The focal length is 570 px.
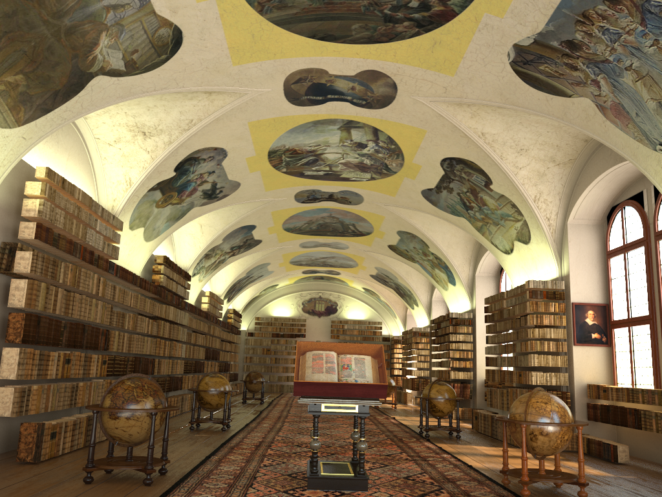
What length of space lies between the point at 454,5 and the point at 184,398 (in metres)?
14.7

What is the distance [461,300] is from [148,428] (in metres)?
16.8

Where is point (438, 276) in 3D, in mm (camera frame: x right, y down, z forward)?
(4509, 698, 24008)

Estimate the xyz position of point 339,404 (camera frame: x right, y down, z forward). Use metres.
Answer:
(0.11, 1.96, 7.76)

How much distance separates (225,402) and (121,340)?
2.93m

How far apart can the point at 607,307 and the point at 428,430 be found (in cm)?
519

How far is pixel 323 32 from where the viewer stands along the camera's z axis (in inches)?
403

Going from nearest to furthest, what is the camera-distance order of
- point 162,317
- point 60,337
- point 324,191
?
point 60,337, point 162,317, point 324,191

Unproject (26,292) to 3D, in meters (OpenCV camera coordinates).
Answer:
(-4.91, 0.52, 9.26)

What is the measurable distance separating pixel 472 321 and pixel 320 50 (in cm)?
1369

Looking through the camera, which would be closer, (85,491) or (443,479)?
(85,491)

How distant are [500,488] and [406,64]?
7630mm

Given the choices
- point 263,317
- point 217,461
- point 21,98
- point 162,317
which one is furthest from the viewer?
point 263,317

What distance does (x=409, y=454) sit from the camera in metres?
11.1

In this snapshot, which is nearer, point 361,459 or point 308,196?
point 361,459

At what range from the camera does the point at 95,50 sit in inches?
350

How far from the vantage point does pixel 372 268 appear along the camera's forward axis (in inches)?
1211

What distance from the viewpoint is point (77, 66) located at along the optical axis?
352 inches

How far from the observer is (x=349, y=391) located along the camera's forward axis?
7627mm

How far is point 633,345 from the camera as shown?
1235 centimetres

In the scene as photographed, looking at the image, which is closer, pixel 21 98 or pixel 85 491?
pixel 85 491

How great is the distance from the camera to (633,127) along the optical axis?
9361mm

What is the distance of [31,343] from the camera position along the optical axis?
9304 mm
